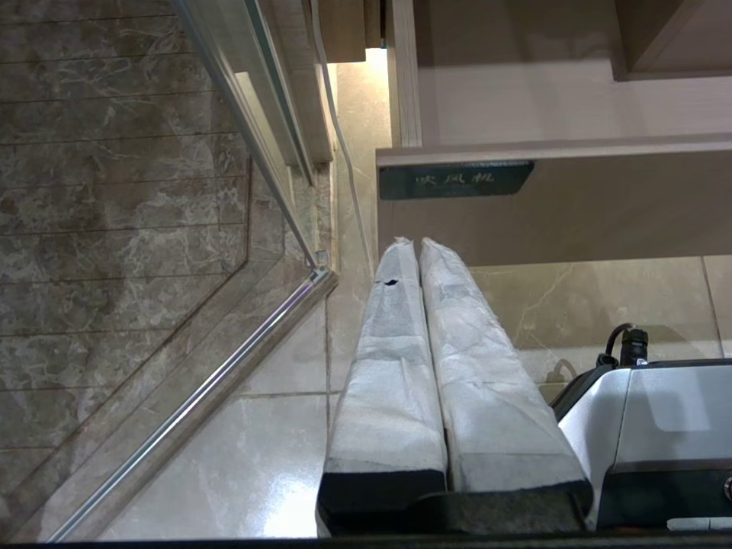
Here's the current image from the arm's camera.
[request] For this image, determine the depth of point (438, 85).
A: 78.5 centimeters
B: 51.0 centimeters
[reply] B
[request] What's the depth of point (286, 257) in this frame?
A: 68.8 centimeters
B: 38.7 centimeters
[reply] A
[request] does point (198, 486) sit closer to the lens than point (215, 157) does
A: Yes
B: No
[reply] A
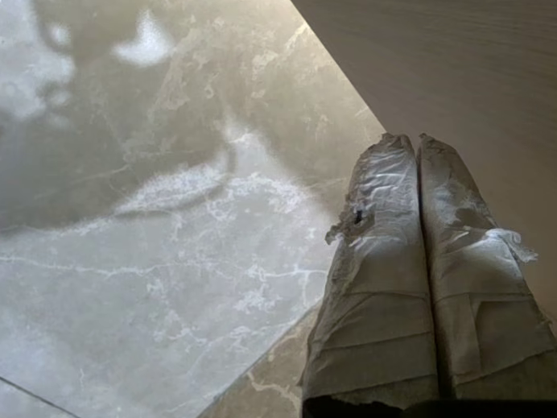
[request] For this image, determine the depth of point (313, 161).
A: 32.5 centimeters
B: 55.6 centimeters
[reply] B
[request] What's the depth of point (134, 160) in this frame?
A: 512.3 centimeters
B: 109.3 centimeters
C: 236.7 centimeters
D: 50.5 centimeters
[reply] D
